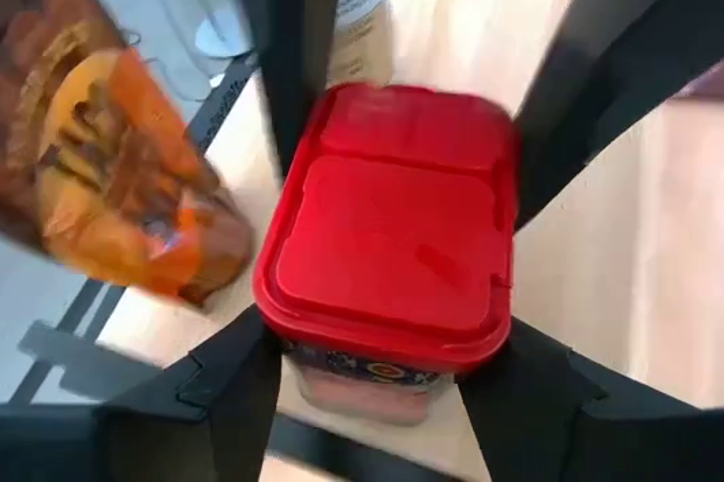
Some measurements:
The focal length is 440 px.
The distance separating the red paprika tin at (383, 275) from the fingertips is 3.4 centimetres.
